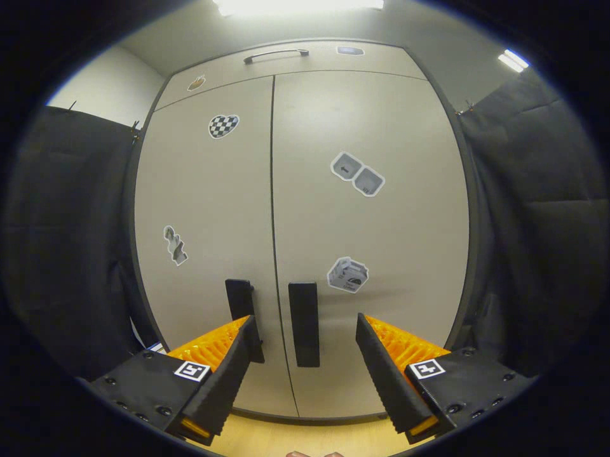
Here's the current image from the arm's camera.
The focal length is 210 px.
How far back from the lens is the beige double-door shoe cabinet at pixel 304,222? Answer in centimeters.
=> 22.9
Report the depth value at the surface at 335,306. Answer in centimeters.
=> 22.7
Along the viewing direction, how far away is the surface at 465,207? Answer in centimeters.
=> 19.9
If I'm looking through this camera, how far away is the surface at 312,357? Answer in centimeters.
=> 20.2
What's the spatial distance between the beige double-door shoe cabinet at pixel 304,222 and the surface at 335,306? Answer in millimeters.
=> 122
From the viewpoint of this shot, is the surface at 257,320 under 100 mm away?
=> No
